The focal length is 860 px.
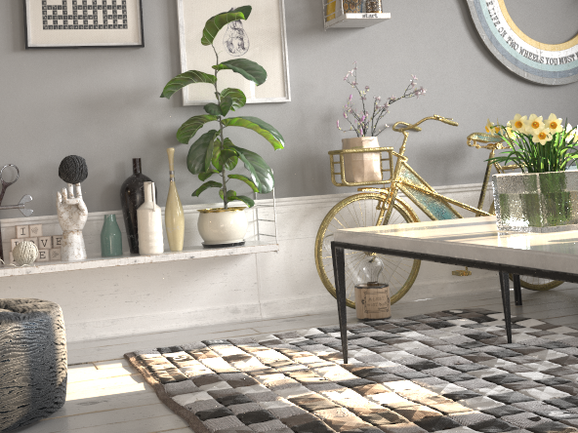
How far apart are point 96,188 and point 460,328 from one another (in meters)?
1.80

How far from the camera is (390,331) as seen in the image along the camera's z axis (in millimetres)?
3835

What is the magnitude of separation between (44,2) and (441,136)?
2.26 metres

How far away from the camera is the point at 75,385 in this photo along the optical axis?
10.6ft

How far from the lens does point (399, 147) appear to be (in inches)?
187

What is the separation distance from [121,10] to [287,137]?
42.5 inches

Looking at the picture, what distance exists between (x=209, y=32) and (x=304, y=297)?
1.45 m

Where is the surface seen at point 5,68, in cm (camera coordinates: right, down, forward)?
(-134, -70, 398)

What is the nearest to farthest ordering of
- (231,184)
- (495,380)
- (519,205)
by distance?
(519,205)
(495,380)
(231,184)

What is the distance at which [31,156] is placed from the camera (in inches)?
159

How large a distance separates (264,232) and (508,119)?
5.26 ft

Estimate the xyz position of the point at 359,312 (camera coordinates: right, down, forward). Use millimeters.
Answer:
(331, 447, 4201)

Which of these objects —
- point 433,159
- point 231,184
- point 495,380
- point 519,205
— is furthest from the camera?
point 433,159

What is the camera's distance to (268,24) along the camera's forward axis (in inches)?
174

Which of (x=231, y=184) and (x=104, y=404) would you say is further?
(x=231, y=184)

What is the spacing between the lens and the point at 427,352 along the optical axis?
3383mm

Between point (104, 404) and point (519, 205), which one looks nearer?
point (519, 205)

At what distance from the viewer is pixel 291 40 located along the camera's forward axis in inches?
177

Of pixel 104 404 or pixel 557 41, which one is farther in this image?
pixel 557 41

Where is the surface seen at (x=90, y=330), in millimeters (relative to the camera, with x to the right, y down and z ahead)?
(-945, 537, 4149)

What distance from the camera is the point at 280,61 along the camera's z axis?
4.45 meters

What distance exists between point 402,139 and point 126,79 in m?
1.55

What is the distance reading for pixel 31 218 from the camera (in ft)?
13.2
